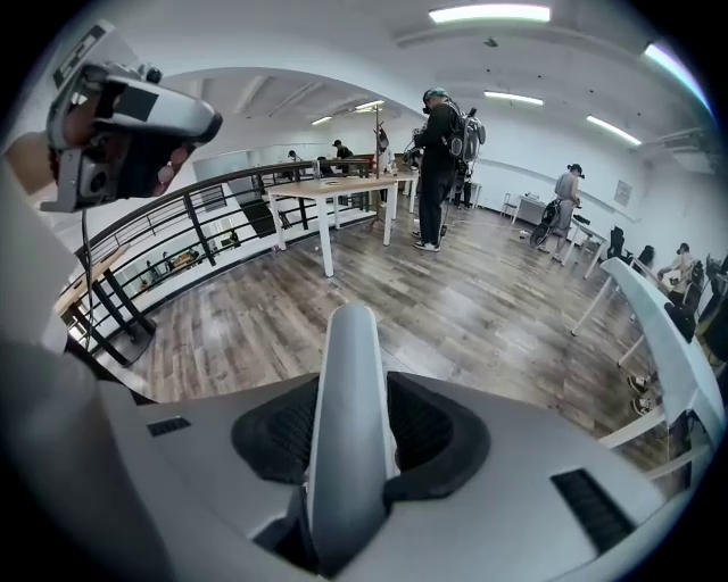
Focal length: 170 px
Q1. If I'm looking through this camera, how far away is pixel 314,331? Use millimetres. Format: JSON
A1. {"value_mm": 1088}

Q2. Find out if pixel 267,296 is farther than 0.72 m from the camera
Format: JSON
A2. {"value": true}

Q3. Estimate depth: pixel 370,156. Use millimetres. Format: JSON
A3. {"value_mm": 5560}

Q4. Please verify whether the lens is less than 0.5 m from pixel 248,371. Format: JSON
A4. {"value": false}

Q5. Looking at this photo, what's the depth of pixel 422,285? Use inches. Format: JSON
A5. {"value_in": 57.1}

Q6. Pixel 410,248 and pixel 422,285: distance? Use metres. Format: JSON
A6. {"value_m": 0.740}

